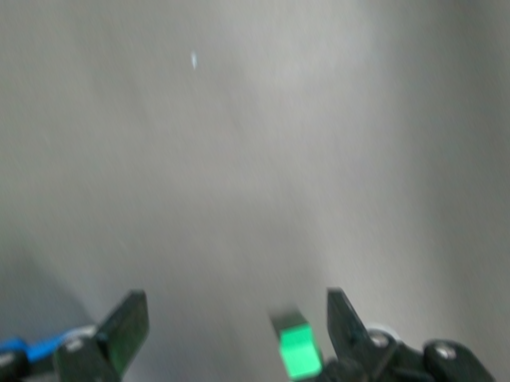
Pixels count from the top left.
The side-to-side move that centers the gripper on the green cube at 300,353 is 5 cm to the right.
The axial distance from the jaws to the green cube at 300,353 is 14 cm.
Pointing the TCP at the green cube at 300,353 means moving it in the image down.
